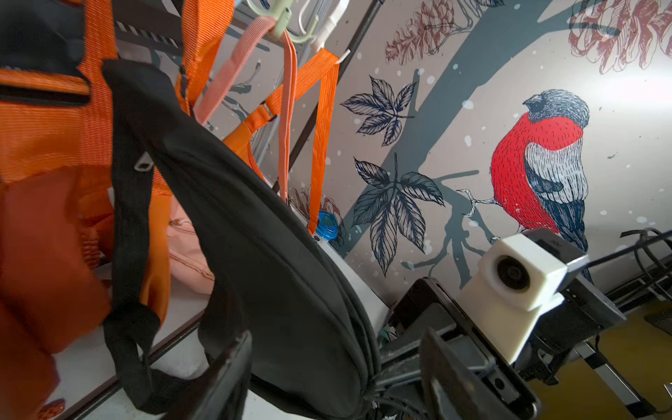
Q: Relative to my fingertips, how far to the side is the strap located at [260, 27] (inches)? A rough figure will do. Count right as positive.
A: -3
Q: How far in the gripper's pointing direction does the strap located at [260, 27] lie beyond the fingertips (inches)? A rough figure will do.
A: 9
